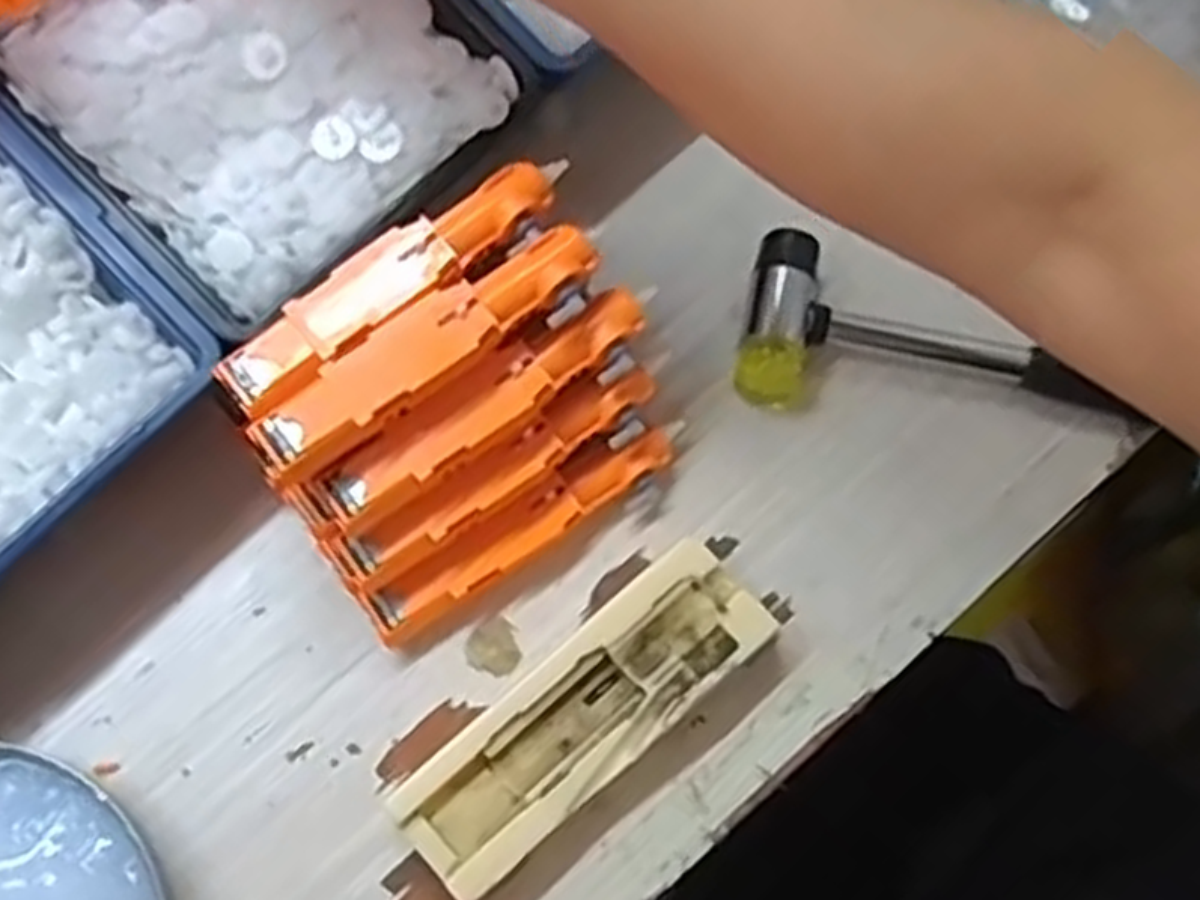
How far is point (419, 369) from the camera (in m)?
0.355
